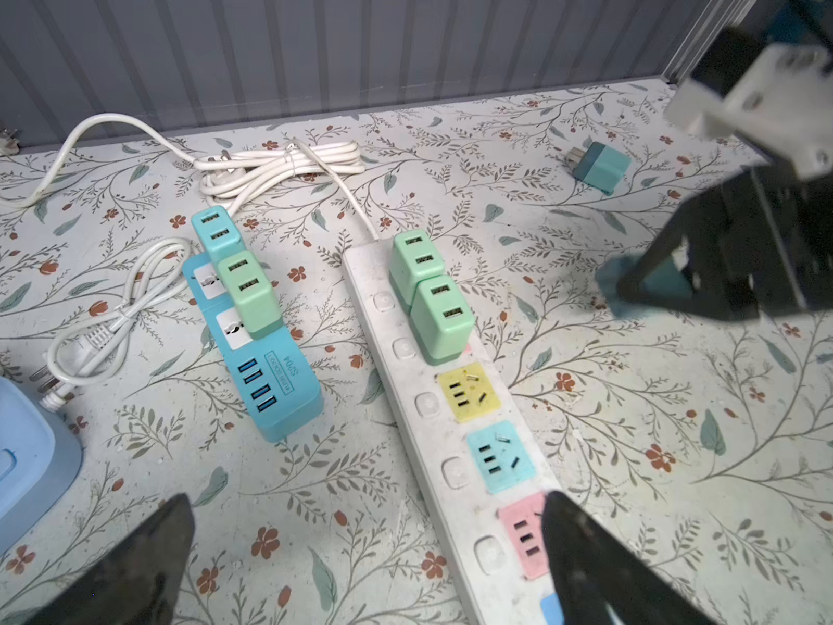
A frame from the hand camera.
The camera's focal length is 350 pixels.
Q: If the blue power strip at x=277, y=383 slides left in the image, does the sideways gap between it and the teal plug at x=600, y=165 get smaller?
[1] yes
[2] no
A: [2]
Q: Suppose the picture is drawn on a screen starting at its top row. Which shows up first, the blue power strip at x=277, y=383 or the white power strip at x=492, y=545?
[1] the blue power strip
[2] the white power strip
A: [1]
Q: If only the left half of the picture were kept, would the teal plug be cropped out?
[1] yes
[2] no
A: [1]
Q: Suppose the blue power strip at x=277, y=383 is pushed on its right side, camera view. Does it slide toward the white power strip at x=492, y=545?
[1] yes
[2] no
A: [2]
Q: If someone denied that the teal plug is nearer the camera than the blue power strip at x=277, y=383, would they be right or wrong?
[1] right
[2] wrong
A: [1]
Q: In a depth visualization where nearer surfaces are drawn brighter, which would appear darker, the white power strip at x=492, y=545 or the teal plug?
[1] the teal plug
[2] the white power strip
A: [1]
